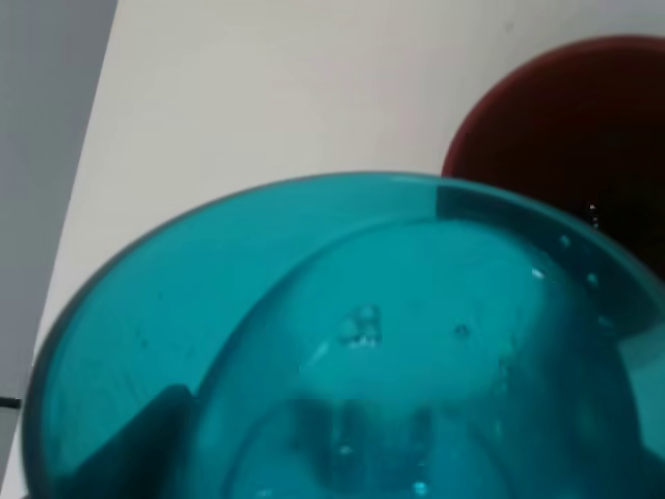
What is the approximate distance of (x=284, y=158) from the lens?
1.082ft

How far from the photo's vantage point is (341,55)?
335mm

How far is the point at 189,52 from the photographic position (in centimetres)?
37.4

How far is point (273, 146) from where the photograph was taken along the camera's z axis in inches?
13.12

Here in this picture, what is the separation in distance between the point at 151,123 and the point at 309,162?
0.108m

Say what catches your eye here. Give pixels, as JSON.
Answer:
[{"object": "teal cup", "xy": [343, 352]}]

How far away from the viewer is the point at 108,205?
369 mm

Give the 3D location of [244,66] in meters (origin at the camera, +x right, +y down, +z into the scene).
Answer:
(-0.049, -0.101, 0.356)

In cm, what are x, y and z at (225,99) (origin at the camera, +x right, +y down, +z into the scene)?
(-5.9, -8.2, 35.4)

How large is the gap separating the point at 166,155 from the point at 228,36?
0.077 metres

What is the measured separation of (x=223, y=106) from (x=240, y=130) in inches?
0.80

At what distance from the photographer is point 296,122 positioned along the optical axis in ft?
1.092

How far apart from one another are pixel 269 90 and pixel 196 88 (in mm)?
48

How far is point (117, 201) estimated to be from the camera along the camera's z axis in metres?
0.367

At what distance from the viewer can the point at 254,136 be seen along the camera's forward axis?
33.9 centimetres
